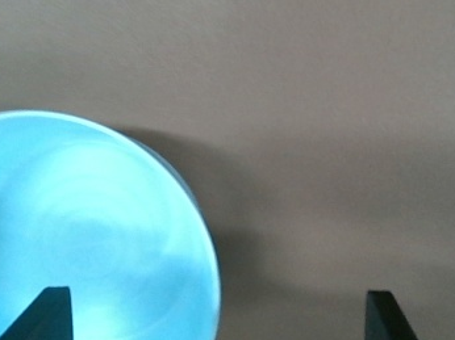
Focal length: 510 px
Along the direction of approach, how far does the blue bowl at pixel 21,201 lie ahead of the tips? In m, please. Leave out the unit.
0.045
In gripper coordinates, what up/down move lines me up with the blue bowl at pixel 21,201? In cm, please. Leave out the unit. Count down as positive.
-2.1
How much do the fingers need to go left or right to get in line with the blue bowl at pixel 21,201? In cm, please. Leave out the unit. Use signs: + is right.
-8.4
